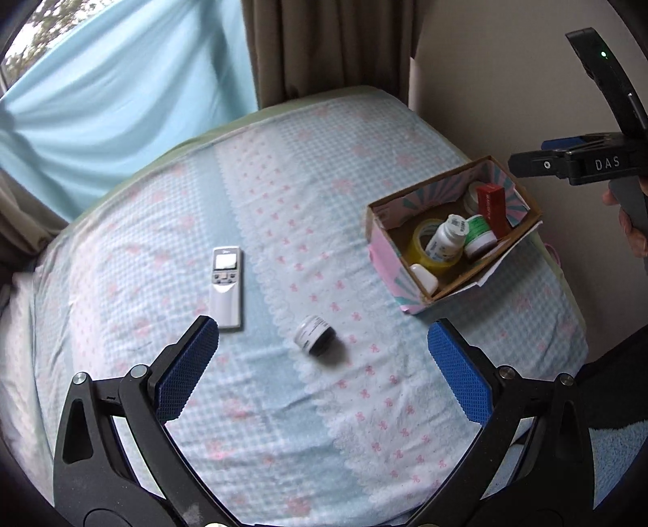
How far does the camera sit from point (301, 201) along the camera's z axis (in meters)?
0.538

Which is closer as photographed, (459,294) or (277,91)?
(459,294)

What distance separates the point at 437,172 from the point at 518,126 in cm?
33.7

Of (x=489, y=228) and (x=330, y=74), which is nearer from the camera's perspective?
(x=489, y=228)

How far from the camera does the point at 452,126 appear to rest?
29.71 inches

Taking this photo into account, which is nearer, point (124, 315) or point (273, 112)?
point (124, 315)

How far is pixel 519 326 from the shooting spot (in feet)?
1.181

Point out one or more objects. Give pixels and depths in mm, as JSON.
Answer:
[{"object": "bed", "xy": [405, 426], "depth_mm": 315}]

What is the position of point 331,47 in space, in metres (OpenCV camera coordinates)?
(0.025, -0.676, 0.614)

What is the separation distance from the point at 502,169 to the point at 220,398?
2.311 ft

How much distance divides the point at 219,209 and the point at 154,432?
0.562m

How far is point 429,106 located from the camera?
2.628 ft

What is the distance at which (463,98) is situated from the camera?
628mm

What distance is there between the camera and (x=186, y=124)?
75.9 cm

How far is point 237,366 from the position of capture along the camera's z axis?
386mm

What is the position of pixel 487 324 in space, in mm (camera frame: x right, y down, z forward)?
(306, 136, 375)

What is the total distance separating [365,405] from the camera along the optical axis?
0.342 metres

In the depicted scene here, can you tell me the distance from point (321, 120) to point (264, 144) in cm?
18.8
